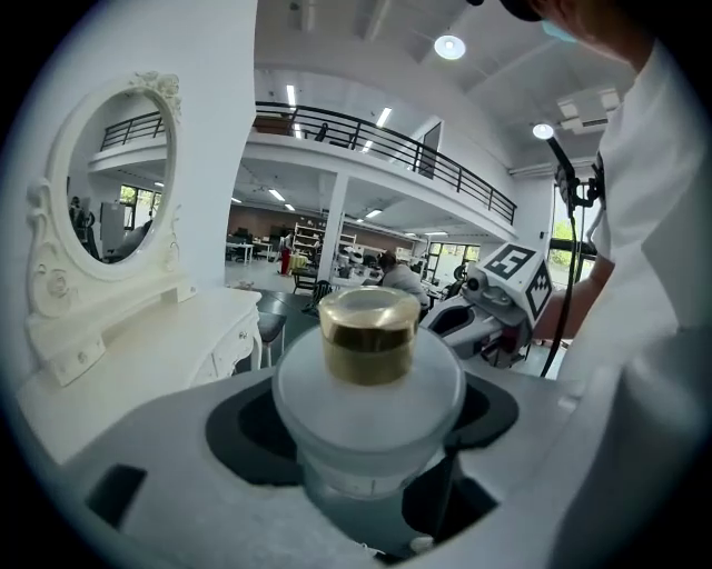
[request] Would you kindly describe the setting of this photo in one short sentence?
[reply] It is a large indoor workspace with a railed upper level and a white dressing table on the left.
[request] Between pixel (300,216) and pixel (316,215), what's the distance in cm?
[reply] ~61 cm.
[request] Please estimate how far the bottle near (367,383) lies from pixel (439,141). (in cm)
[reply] ~521 cm.
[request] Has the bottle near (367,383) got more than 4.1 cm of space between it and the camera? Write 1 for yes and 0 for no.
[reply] 1
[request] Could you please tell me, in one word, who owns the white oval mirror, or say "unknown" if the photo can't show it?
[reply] Unknown
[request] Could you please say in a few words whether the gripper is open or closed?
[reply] Closed around an object
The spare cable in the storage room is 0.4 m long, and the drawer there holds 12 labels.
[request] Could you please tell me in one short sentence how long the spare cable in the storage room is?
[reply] The spare cable is 0.4 m long.
